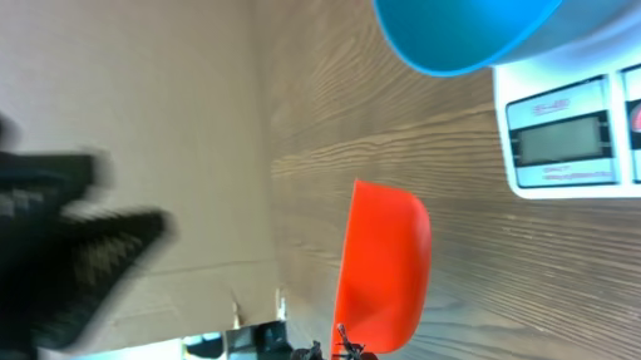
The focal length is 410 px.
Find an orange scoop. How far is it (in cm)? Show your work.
Position in the image: (383, 282)
Edge pixels: (342, 267), (426, 279)
Size in pixels = √((426 − 342)² + (279 − 267)²) = 85 px
Physical size ≈ 2.6 cm
Distance = focal length × physical size ÷ size in pixels = 410 × 2.6 ÷ 85 = 12.5 cm
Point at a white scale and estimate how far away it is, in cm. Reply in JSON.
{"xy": [625, 111], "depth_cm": 19.4}
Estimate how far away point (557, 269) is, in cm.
26.2
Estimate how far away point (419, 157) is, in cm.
38.3
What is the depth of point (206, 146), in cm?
84.7
